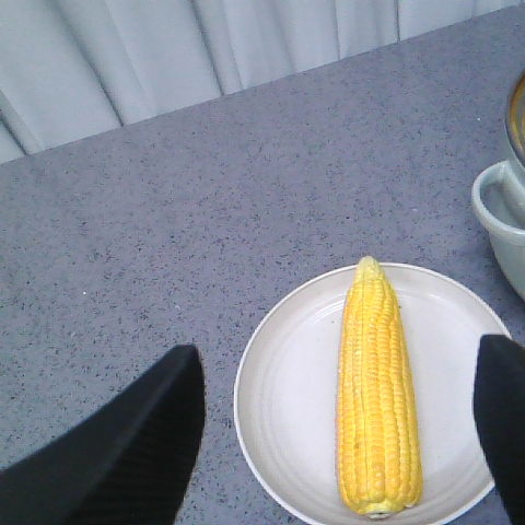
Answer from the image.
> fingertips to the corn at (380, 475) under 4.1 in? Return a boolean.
false
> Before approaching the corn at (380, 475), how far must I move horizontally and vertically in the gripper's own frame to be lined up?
right: 1.0 in, down: 6.5 in
